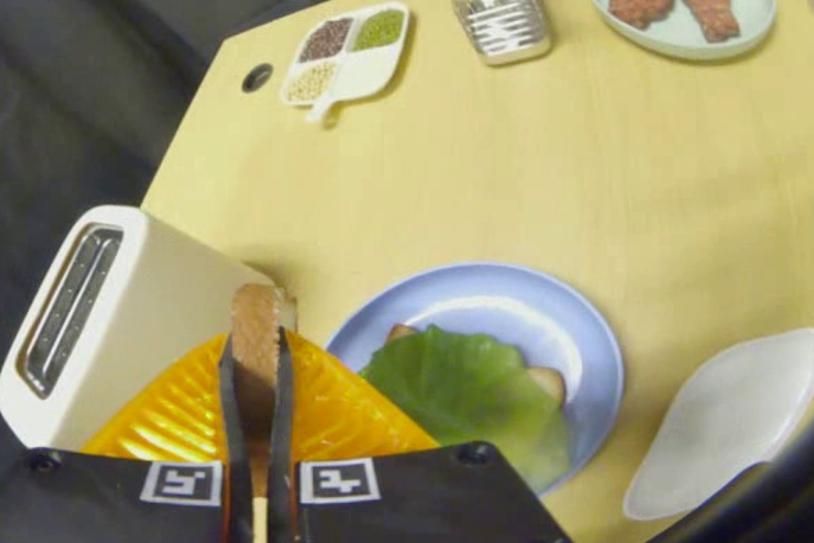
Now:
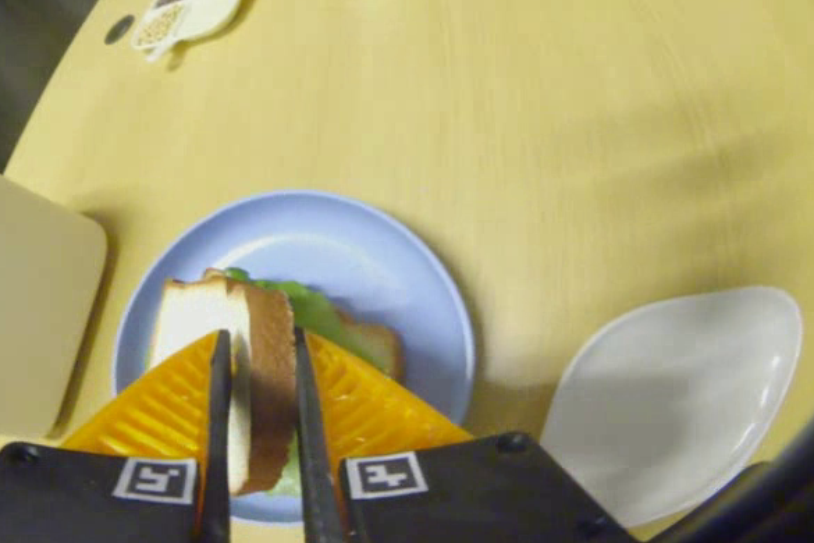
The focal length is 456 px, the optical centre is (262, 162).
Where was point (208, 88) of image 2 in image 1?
[373, 150]
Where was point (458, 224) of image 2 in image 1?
[610, 292]
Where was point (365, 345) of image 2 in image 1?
[544, 394]
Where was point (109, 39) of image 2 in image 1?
[246, 87]
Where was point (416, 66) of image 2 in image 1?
[575, 145]
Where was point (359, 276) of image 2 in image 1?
[535, 336]
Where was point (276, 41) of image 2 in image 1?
[439, 108]
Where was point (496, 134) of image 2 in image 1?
[641, 213]
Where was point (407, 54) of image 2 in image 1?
[566, 134]
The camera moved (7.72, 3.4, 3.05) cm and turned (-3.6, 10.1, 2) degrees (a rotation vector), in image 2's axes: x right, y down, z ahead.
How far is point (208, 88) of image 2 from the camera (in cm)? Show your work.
In image 1: (373, 150)
Lens distortion: too large to triangulate
Depth by eye ~ 40.1 cm
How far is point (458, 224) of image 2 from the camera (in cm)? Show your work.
In image 1: (610, 292)
Lens distortion: too large to triangulate
Depth by eye ~ 22.5 cm
